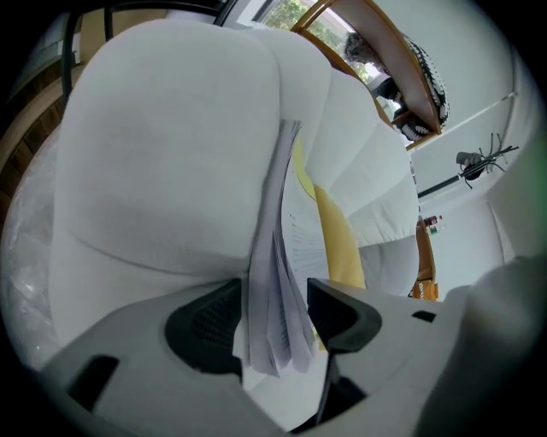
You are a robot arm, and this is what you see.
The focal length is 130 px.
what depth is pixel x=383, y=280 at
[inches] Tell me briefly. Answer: From where the picture was taken, pixel x=383, y=280 is about 13.6 inches away.
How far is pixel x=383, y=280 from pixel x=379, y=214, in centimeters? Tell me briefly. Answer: A string stretched from pixel x=383, y=280 to pixel x=379, y=214 would measure 23.6 centimeters.
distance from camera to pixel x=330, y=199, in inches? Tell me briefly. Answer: Pixel x=330, y=199 appears at a camera distance of 14.3 inches.
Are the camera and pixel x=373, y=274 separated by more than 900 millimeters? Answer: Nope.
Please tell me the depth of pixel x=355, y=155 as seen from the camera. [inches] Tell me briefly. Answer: The range from the camera to pixel x=355, y=155 is 12.9 inches.
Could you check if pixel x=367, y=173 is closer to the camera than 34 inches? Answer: Yep.
